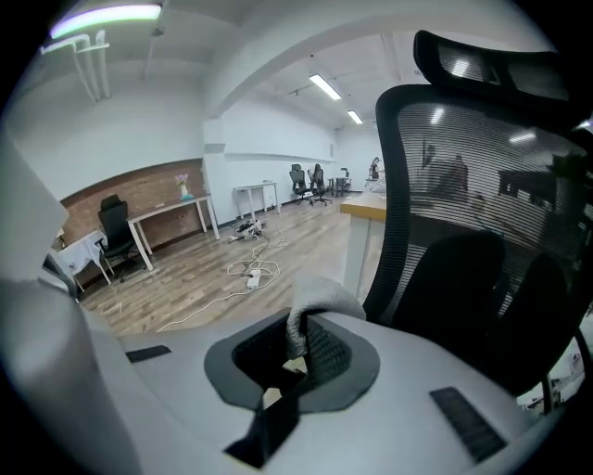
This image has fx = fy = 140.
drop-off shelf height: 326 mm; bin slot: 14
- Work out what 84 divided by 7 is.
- 84 divided by 7 is 12.
- what is distance of the cloth at (316, 302) to the camera
Reply in plain English.
- Somewhere near 9.6 centimetres.
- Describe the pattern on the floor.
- The floor has a wood-plank pattern in mixed light and brown tones.
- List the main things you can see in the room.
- There are black office chairs, tables, white cables on the floor, ceiling lights and a grey cloth-like item by the gripper.
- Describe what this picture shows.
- A wide fisheye view from a gripper shows a bright office-like room with white walls, tables, black chairs and cables lying across a wooden floor.
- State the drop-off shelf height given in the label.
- The drop-off shelf height is 326 mm.
